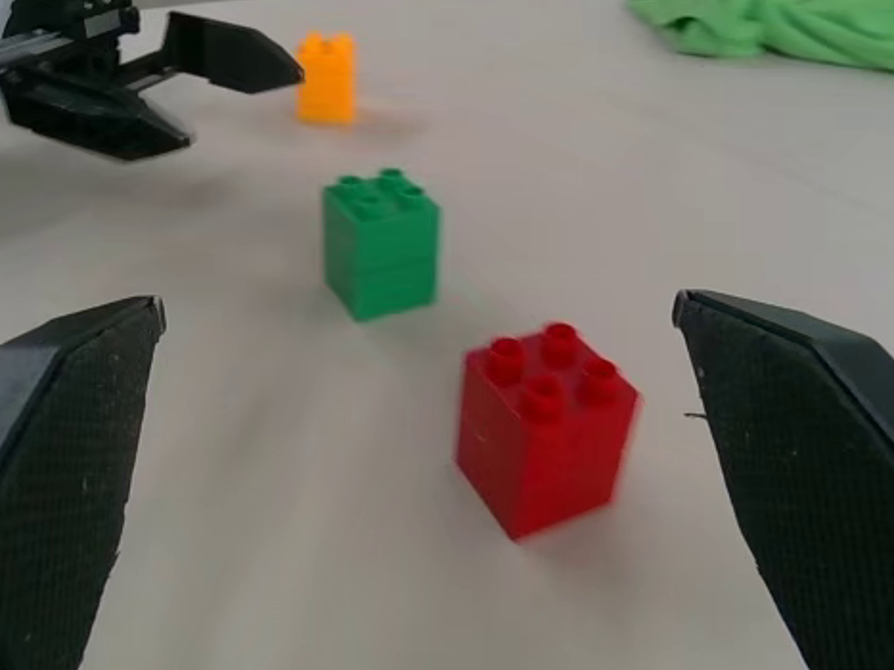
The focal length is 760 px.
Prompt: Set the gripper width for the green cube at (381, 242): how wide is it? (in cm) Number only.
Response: 4.2

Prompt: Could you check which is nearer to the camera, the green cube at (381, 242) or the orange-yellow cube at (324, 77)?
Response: green cube

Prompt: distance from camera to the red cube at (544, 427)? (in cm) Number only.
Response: 17.0

